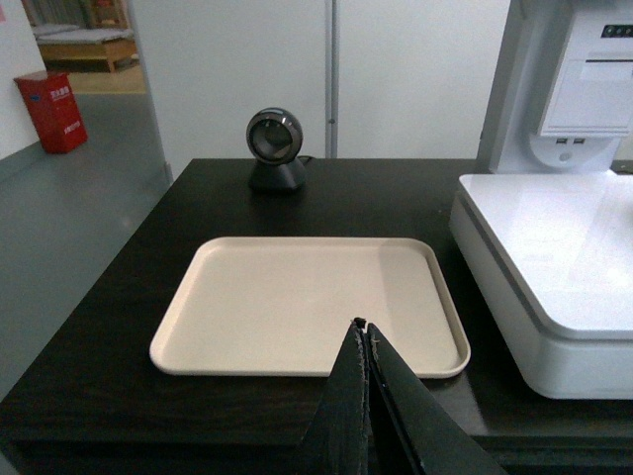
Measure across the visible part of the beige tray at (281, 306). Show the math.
Actual size ~ 29.9 cm
Edge pixels: (170, 305), (453, 308)
Size in the image = sqrt((453 - 170)**2 + (308 - 305)**2) = 283 px
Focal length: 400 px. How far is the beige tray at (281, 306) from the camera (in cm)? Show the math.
Distance = focal length * actual size / size in the image = 400 * 29.9 / 283 = 42.3 cm
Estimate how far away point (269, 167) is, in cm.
65.6
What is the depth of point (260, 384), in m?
0.36
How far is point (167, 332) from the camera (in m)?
0.40
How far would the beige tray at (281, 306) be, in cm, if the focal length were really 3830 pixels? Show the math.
Distance = focal length * actual size / size in the image = 3830 * 29.9 / 283 = 404.7 cm
